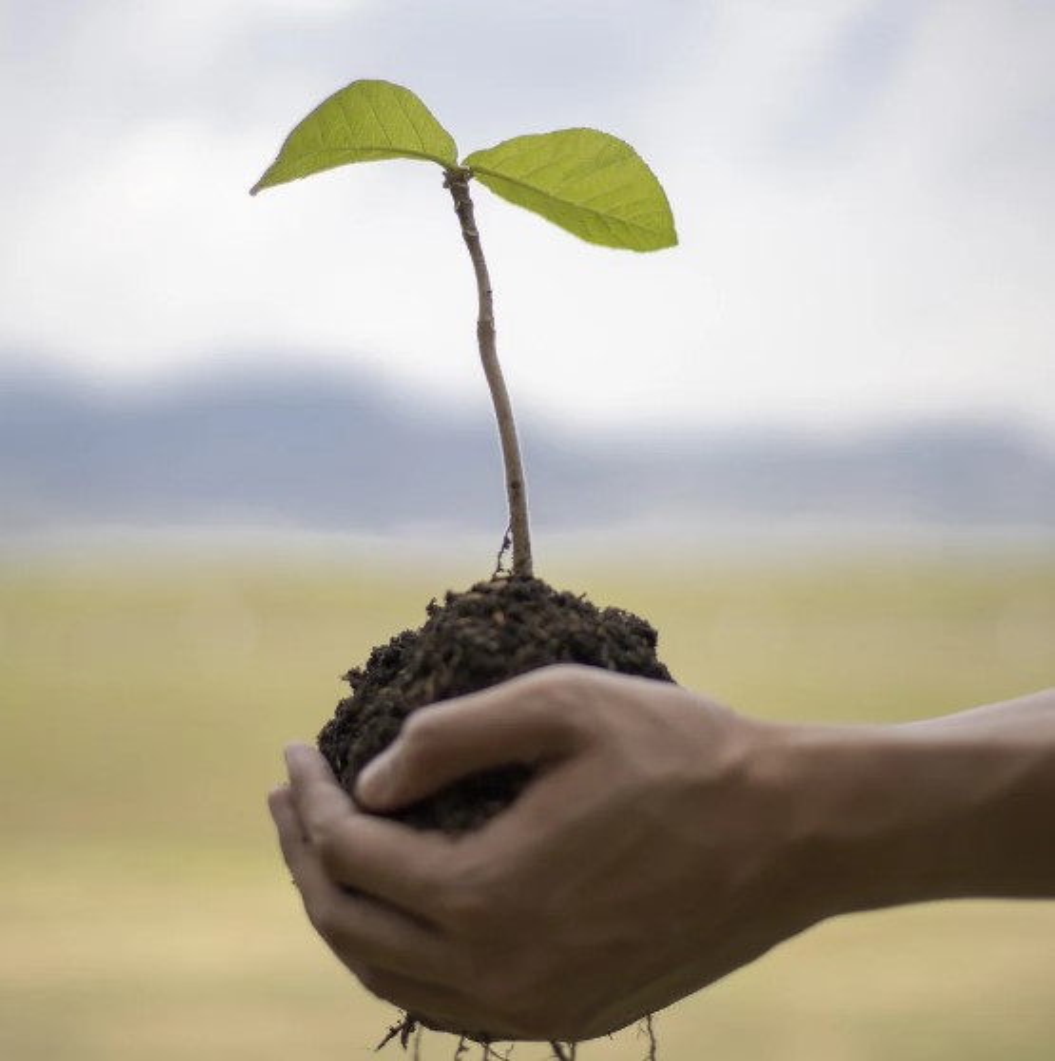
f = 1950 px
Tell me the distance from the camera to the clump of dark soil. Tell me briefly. 45.7cm.
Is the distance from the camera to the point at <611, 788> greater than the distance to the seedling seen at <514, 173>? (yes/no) No
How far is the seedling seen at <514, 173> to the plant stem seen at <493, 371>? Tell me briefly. 5.4cm or so.
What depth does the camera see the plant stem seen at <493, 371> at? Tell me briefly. 52.2cm from the camera.
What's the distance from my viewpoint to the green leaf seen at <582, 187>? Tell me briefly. I'd say 52.9cm.
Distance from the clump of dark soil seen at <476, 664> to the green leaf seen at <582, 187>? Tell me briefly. It's about 14.6cm.
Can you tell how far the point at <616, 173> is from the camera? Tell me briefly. Maybe 52.7cm.
